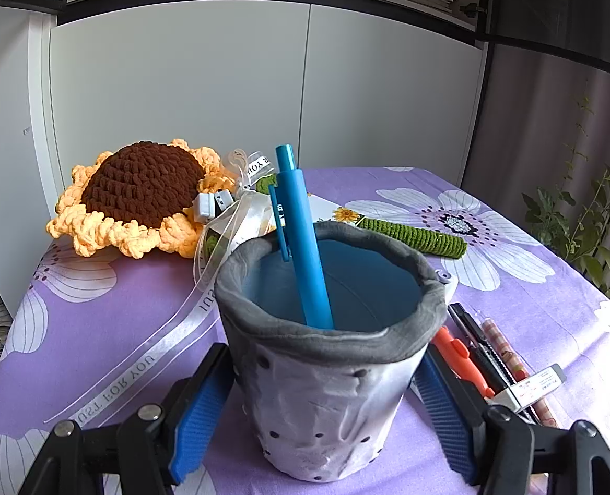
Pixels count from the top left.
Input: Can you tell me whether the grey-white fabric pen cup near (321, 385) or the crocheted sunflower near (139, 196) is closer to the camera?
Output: grey-white fabric pen cup
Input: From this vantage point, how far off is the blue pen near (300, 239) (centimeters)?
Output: 10.8
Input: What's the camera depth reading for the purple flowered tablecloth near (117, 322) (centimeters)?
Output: 20.0
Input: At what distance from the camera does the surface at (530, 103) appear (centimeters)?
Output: 64.1
